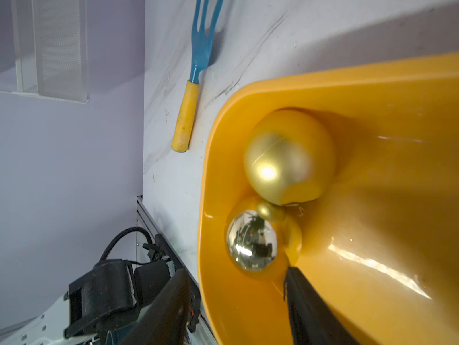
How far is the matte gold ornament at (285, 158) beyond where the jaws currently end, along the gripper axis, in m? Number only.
0.04
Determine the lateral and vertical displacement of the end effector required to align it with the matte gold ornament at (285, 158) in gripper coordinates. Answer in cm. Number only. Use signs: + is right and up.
(3, 4)
